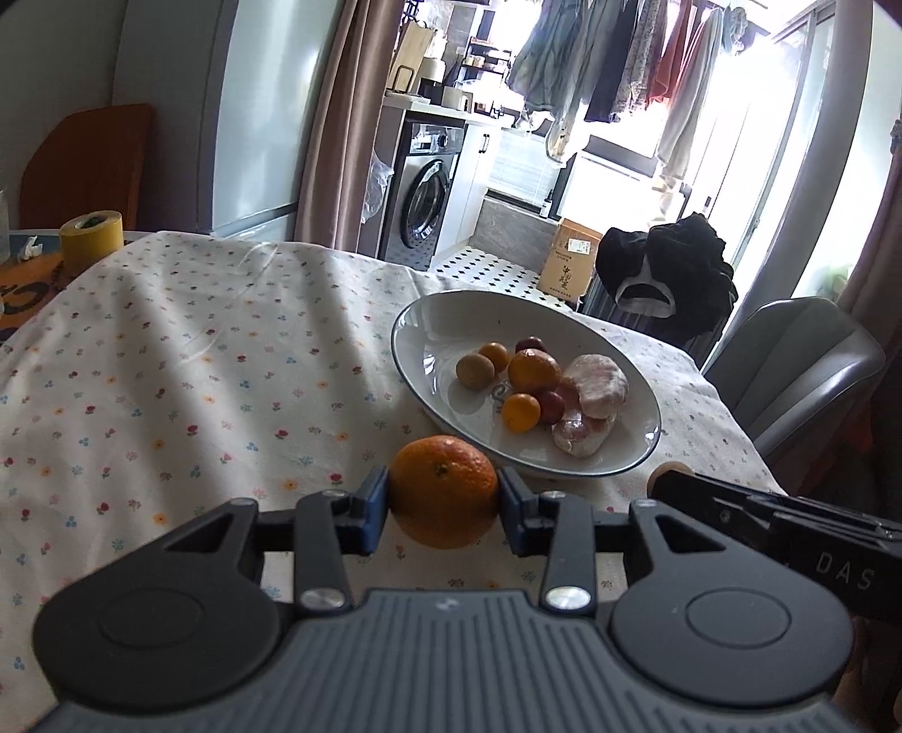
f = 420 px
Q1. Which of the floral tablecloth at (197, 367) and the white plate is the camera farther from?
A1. The white plate

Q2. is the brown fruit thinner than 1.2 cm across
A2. No

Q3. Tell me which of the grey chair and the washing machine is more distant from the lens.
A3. The washing machine

